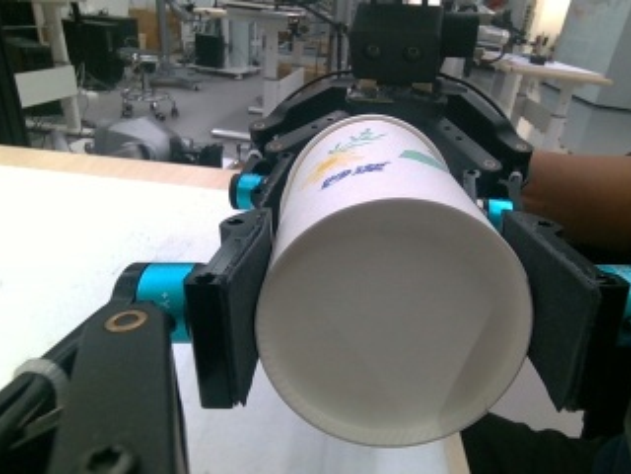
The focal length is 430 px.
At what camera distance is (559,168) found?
0.306 meters

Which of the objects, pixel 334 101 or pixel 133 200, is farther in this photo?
pixel 133 200

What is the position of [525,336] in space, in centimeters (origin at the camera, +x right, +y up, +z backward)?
(4.0, -1.9, -7.8)

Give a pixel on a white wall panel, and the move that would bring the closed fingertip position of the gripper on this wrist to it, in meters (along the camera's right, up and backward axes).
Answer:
(620, 38), offset (3.166, 2.083, -4.102)

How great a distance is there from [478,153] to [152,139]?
6.252 ft

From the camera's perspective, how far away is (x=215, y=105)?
3.526m

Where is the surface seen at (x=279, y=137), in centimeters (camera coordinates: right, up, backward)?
(-1.7, 4.7, -20.6)

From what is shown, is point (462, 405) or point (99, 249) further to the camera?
point (99, 249)

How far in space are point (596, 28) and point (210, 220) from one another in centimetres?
547.3

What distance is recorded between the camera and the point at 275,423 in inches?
9.26

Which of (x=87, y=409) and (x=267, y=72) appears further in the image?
(x=267, y=72)

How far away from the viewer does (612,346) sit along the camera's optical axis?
0.068m

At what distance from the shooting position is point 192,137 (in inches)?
107.16

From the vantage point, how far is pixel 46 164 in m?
0.560

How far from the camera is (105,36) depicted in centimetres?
365.4

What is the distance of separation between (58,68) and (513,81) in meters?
2.933

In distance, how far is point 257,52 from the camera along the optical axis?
524.5cm

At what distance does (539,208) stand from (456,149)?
171 millimetres
